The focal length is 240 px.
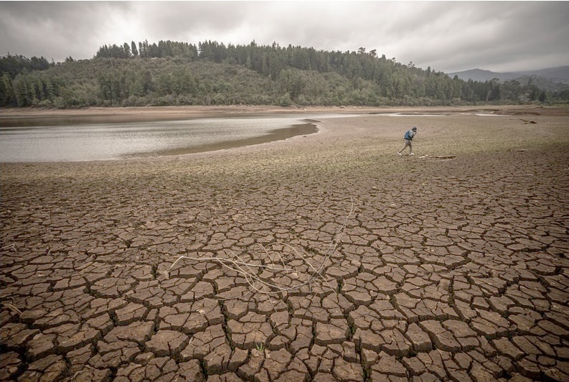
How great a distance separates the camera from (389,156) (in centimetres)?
1303

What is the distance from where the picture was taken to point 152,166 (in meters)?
12.4

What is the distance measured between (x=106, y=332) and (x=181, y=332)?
0.92 m

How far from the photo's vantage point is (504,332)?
2844 mm

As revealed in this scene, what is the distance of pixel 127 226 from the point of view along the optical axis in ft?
18.7

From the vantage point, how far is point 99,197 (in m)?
7.75

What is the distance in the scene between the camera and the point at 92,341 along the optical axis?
111 inches

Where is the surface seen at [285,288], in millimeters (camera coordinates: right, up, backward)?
(21, -1453, -3635)

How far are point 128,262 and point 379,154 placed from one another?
41.5 ft

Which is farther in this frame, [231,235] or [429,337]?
[231,235]

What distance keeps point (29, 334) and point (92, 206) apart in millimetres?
4956

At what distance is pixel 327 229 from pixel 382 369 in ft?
10.1

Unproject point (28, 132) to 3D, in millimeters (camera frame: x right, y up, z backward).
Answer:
(-33555, 7660, -31859)

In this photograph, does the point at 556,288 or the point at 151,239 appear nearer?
the point at 556,288

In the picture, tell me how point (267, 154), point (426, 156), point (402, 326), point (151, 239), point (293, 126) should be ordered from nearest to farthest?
1. point (402, 326)
2. point (151, 239)
3. point (426, 156)
4. point (267, 154)
5. point (293, 126)

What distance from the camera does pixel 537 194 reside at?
22.5 ft

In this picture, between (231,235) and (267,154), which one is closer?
(231,235)

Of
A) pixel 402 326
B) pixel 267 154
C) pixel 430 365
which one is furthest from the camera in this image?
pixel 267 154

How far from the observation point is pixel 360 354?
8.67ft

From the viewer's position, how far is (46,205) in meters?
7.16

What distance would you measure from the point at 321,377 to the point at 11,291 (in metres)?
4.66

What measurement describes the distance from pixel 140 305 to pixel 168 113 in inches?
2966

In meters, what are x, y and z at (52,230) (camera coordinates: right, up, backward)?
(-5.34, -0.90, -5.59)
